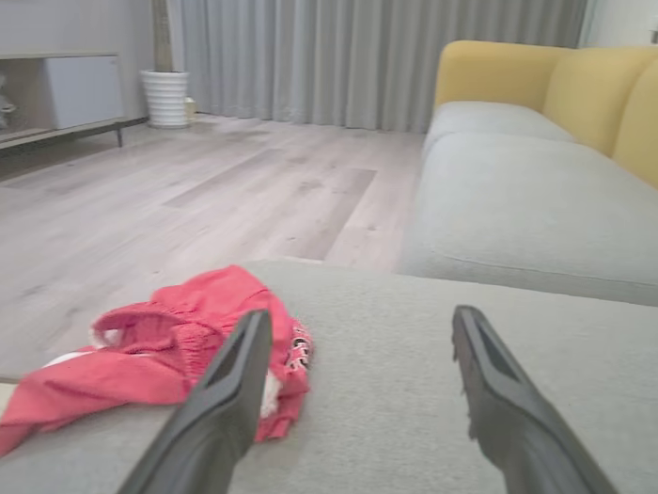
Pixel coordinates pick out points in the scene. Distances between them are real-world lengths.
distance the spot at (58, 295) to the spot at (85, 151): 1.75 meters
the spot at (199, 87) to the spot at (259, 182) dist: 2.29 meters
the spot at (114, 281) observed depth: 1.25 meters
depth reading for the spot at (53, 329): 1.03 meters
deeper of the spot at (58, 295) and the spot at (199, 87): The spot at (199, 87)
measured depth of the spot at (296, 241): 1.56 meters
range to the spot at (85, 151): 2.65 meters
point-to-point distance the spot at (296, 241)–the spot at (114, 281): 0.57 meters
